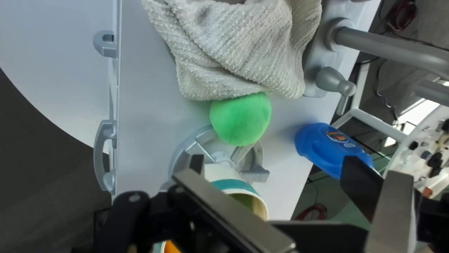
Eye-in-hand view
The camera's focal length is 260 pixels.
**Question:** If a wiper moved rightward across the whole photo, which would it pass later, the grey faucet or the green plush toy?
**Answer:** the grey faucet

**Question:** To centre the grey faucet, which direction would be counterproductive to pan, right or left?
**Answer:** left

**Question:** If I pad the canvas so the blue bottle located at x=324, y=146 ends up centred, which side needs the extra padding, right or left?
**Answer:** right

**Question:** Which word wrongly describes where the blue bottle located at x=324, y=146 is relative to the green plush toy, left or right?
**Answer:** left

